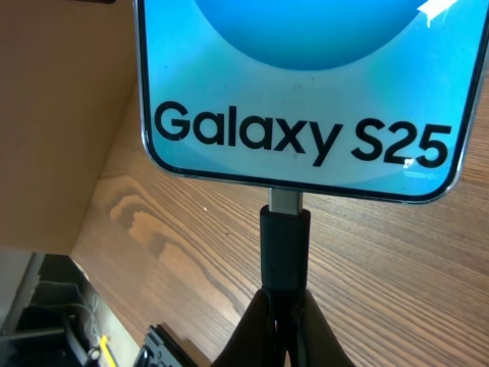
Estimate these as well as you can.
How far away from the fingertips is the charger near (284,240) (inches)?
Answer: 0.9 inches, roughly.
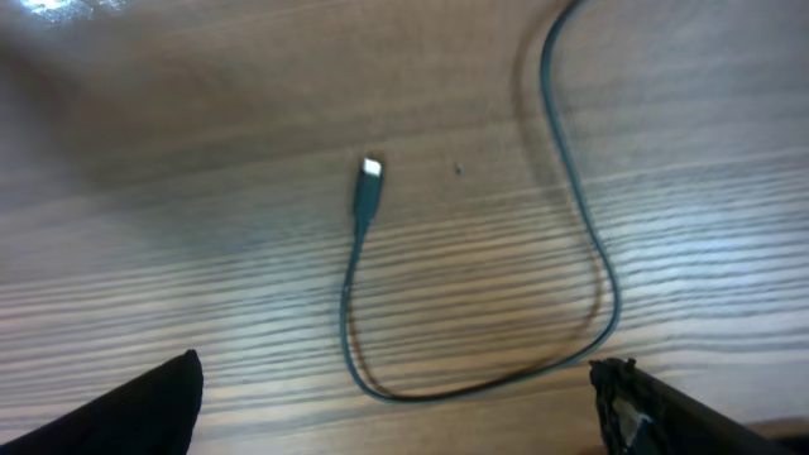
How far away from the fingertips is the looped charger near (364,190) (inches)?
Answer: 4.7 inches, roughly.
